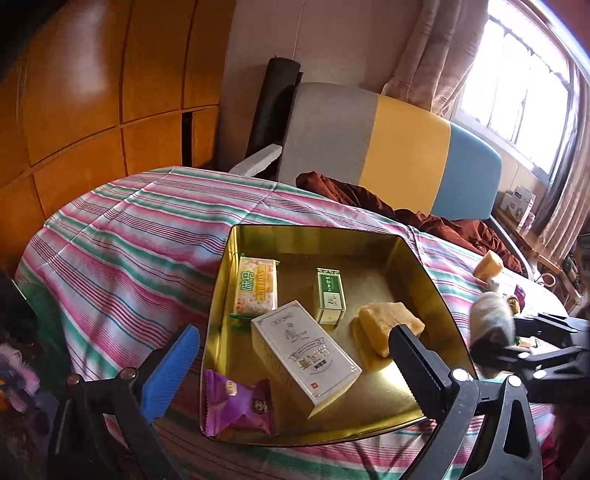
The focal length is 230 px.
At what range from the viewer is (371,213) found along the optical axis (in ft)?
1.68

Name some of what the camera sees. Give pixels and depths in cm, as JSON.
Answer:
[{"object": "white box", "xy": [306, 355], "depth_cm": 17.4}, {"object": "purple packet", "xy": [238, 404], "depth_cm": 14.7}, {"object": "yellow sponge", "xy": [387, 319], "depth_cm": 24.0}, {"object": "small green box", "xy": [329, 294], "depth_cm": 26.4}, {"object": "cracker pack", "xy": [256, 286], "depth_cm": 27.3}]

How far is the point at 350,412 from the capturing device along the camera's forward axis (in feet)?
0.60

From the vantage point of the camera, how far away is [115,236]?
32.3 centimetres

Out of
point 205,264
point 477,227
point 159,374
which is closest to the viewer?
point 159,374

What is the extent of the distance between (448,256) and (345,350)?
1.197ft

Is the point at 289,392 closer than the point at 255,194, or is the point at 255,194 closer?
the point at 289,392

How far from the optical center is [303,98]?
33.41 inches

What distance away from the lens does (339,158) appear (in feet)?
3.03

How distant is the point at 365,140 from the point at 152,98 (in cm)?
92.5

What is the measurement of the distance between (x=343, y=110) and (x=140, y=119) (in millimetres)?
853

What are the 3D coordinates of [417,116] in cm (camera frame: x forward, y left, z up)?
(76.4, -56.0, 64.1)

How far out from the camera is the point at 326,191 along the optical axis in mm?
565

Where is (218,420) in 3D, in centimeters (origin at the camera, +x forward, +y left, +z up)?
(13.4, 5.7, -12.4)

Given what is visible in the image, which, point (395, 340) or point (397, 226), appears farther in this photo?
point (397, 226)

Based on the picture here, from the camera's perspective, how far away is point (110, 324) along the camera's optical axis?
0.20 m

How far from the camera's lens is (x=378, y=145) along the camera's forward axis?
2.808 feet

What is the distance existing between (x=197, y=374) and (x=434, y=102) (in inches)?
51.90
